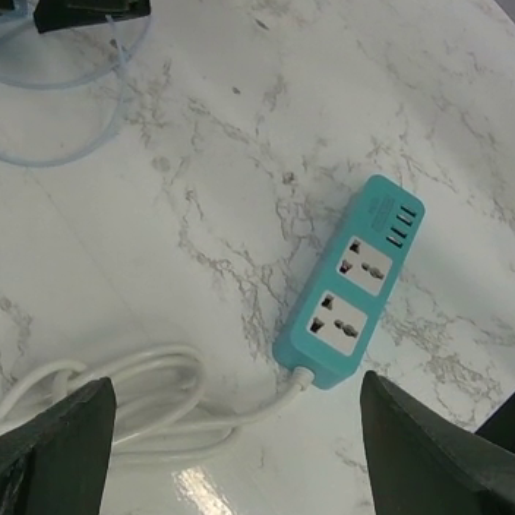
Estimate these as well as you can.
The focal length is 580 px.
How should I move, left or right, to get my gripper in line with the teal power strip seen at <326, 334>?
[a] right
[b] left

a

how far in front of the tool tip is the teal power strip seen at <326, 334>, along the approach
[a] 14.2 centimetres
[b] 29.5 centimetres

a

